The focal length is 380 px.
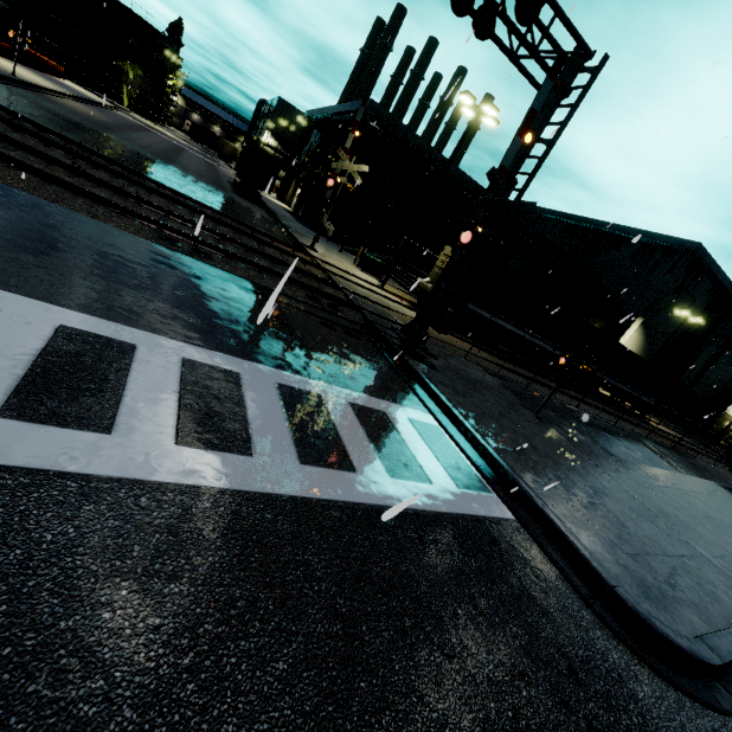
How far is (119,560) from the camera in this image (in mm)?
2618

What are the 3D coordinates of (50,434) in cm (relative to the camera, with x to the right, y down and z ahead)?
(-270, 59, 321)

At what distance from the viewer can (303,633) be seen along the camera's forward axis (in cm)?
283

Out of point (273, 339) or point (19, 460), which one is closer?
point (19, 460)

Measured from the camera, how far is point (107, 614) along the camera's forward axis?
7.63 ft

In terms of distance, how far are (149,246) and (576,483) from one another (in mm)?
10937

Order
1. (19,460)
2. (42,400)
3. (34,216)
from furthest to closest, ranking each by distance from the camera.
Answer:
(34,216)
(42,400)
(19,460)

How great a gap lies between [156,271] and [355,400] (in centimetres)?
479

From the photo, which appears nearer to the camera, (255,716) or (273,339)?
(255,716)

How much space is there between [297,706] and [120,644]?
1.16 meters

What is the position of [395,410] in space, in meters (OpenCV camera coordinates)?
(0.58, 0.89, 7.51)

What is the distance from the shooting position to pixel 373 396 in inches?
299

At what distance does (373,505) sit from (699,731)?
13.4 ft

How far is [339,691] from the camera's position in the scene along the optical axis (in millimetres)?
2609

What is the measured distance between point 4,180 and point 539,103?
11.6 meters

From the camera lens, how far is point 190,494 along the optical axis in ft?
11.1

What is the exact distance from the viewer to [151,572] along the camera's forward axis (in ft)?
8.72

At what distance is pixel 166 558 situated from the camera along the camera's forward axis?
2797 millimetres

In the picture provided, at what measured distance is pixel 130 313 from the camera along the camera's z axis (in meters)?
5.64

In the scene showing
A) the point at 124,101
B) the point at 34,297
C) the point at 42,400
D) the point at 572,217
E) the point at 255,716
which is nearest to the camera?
the point at 255,716

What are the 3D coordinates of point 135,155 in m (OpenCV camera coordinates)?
(-12.43, -11.33, 20.37)

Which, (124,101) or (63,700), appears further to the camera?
(124,101)

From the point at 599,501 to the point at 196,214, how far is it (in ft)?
50.1
